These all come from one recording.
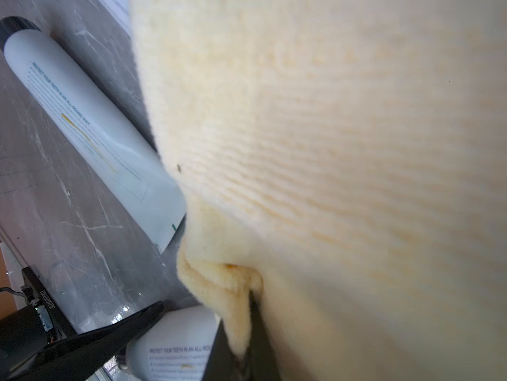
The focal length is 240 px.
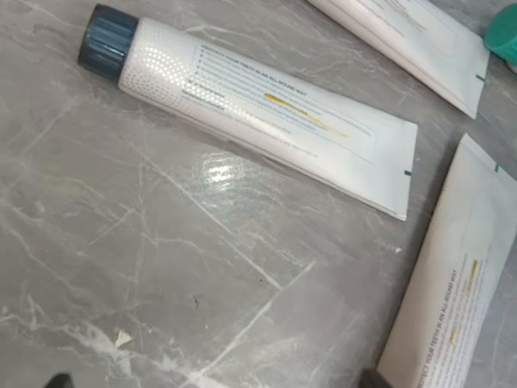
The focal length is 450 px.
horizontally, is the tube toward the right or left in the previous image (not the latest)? left
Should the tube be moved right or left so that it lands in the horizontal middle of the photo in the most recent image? left
